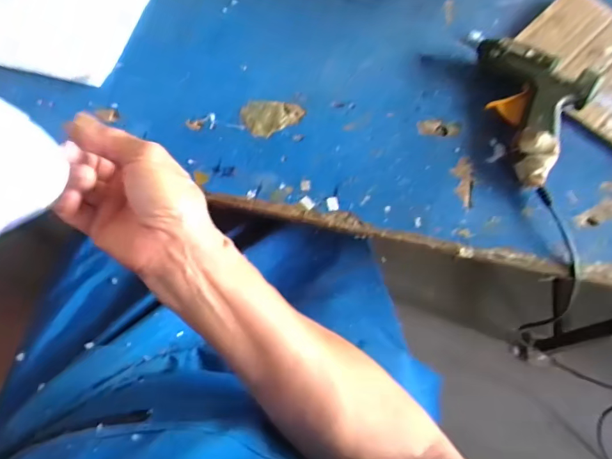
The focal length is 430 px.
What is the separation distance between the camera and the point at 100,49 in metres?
0.427

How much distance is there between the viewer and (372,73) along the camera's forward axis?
1.434 feet

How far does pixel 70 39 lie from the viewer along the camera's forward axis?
0.433m

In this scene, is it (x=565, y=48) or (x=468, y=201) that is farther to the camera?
(x=565, y=48)

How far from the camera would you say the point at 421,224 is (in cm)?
37.3

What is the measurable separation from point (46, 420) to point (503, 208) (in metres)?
0.412

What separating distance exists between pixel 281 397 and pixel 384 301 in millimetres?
194

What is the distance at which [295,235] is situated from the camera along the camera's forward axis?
456mm

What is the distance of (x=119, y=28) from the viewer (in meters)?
0.443

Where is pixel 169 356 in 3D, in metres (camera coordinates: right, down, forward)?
(-0.121, 0.113, 0.375)

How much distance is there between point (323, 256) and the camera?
446 millimetres

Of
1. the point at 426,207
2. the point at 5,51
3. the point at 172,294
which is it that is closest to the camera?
the point at 172,294

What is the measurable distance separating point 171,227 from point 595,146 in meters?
0.403

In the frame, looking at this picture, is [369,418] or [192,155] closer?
[369,418]

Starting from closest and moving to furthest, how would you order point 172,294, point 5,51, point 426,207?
point 172,294
point 426,207
point 5,51

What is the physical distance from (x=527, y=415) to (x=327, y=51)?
91.6 cm

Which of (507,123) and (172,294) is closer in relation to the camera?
(172,294)

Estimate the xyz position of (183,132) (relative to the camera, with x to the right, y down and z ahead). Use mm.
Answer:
(-114, -91, 394)

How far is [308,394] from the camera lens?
0.261 metres

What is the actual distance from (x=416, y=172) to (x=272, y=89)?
0.160 metres

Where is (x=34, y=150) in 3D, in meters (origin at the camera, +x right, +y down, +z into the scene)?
(-0.139, -0.040, 0.212)

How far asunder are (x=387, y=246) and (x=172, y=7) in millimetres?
751

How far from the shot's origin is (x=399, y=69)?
440 millimetres
